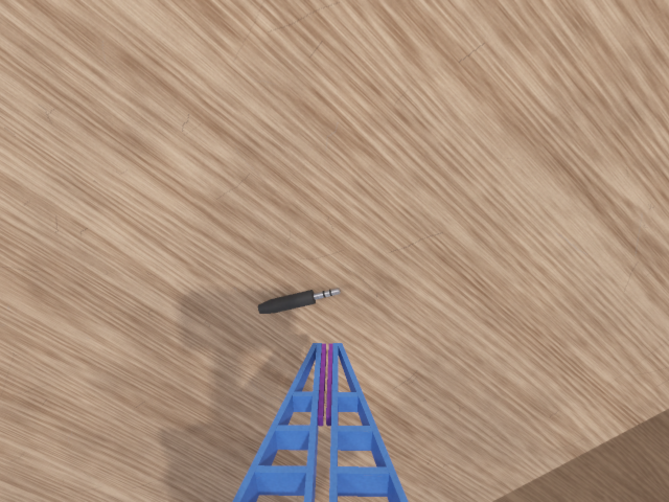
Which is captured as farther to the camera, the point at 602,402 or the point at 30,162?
the point at 602,402

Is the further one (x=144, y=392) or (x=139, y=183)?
(x=144, y=392)

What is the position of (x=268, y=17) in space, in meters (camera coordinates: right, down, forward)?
(-0.025, -0.087, 0.153)

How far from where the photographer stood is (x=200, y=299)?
0.22 metres

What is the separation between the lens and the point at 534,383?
0.793 ft

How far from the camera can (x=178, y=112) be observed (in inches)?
6.69

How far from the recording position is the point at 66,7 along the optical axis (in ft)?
0.50

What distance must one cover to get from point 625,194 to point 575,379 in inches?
4.49

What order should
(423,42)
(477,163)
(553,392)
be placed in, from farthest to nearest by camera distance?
(553,392), (477,163), (423,42)

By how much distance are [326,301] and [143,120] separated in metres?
0.12

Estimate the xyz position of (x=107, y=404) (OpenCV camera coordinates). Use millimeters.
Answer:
(-143, 96, 255)

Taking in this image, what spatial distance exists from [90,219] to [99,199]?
1.2cm

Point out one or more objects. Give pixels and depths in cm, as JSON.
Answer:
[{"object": "plug", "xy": [295, 300], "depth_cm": 20.7}]

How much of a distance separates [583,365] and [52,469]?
35.6 centimetres

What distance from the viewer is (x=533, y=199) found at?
0.19 meters

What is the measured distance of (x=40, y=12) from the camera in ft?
0.50

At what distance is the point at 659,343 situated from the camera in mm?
226

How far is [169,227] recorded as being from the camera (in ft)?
0.64
